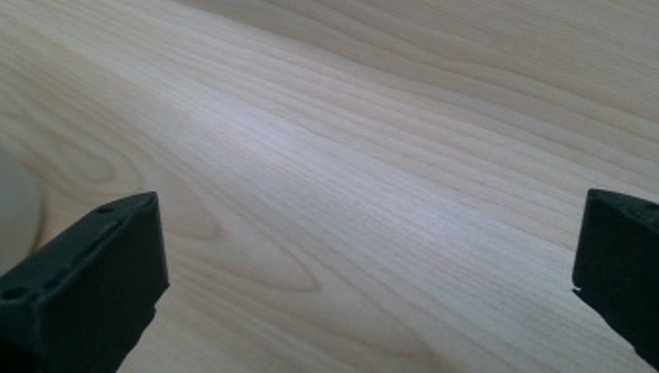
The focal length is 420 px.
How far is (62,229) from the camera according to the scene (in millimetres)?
150

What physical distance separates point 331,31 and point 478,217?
0.374ft

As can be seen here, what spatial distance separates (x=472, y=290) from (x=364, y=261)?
0.037 meters

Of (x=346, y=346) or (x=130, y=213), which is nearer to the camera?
(x=130, y=213)

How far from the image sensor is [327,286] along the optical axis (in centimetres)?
14.0

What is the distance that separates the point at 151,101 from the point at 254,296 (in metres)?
0.099

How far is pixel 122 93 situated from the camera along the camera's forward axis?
183mm

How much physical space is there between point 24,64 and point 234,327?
0.162 meters

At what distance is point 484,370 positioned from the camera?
0.127 m

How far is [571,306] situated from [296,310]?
0.089 meters

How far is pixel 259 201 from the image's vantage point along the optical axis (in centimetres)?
15.6

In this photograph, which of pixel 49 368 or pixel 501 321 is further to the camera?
pixel 501 321

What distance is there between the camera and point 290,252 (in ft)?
0.479

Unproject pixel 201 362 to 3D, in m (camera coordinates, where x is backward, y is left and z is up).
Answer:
(-0.128, 0.038, -0.053)

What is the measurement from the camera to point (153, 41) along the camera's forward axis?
0.200 m

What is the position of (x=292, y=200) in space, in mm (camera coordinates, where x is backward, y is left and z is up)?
(-156, 14, -5)

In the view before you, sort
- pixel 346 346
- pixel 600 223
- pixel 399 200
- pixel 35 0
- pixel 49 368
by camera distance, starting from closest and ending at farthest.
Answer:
pixel 49 368 < pixel 600 223 < pixel 346 346 < pixel 399 200 < pixel 35 0

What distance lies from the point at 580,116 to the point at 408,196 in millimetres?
86

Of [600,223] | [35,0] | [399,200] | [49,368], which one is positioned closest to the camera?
[49,368]

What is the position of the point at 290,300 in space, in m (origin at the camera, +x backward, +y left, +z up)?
(-0.138, 0.012, -0.037)

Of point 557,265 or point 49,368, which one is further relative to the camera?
point 557,265

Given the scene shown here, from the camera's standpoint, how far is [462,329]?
0.436 ft

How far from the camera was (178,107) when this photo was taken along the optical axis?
17.9 centimetres
